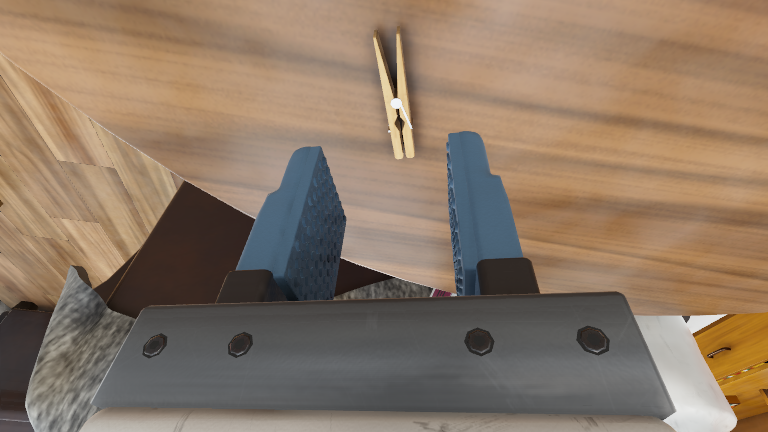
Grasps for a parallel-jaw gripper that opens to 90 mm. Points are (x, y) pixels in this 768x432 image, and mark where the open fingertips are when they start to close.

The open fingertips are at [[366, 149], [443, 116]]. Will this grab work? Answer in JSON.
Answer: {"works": true}

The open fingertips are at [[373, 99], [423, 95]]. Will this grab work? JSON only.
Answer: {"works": true}

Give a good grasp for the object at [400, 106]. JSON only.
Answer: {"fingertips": [[366, 101], [429, 93]]}

